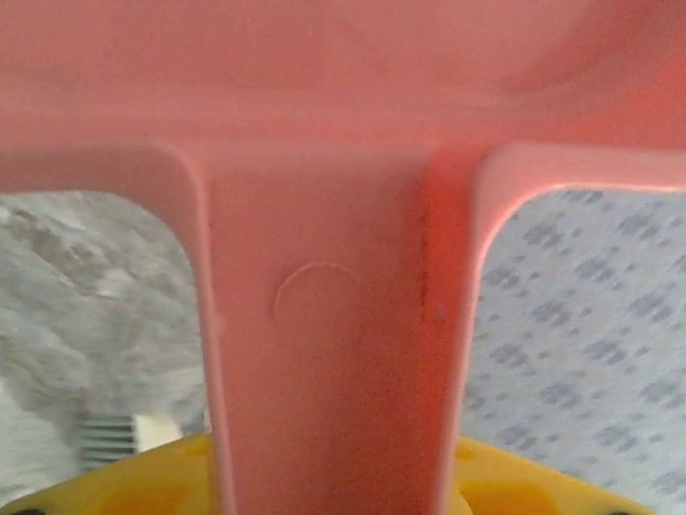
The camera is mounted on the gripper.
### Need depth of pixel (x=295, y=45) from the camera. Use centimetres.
about 7.8 cm

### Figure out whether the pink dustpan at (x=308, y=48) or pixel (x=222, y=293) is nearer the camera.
pixel (x=222, y=293)

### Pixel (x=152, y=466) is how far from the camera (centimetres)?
about 7.0 cm

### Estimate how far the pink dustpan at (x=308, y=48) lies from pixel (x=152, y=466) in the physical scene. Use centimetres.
about 5.8 cm

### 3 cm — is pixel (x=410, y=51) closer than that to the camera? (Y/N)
N

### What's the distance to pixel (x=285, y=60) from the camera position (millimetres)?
about 78 mm

